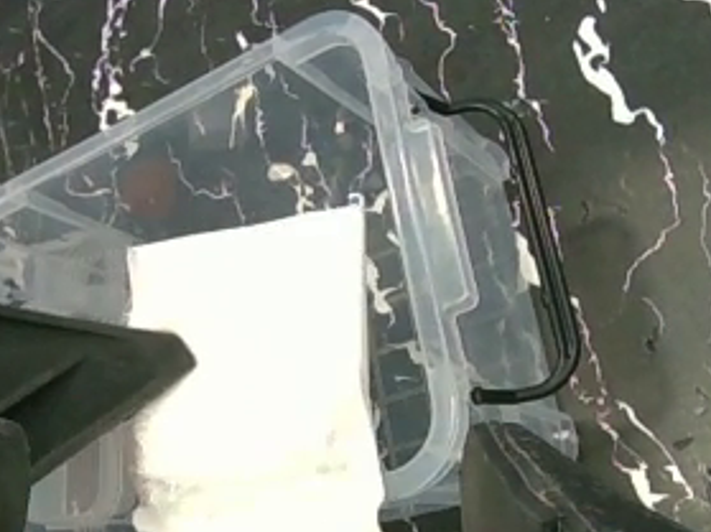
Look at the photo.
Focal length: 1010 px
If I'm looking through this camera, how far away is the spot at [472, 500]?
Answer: 13.9 cm.
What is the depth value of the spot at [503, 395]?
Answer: 31.6 cm.
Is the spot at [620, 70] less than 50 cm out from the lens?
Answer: Yes.
